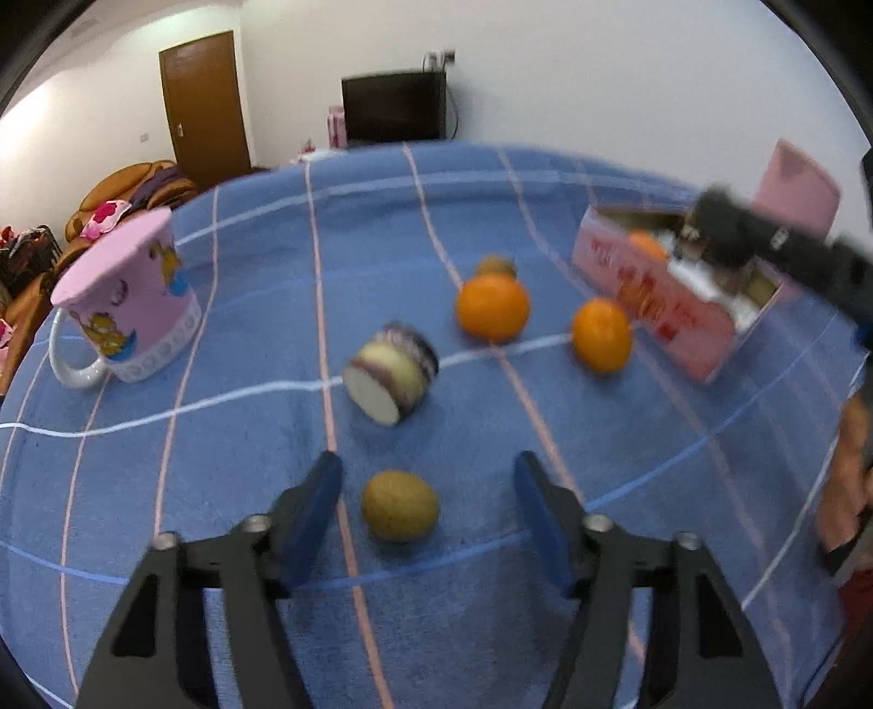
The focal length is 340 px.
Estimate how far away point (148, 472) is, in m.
0.12
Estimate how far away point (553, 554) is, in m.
0.07
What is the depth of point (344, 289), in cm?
20.6
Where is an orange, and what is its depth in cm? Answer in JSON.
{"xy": [492, 306], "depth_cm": 16.3}
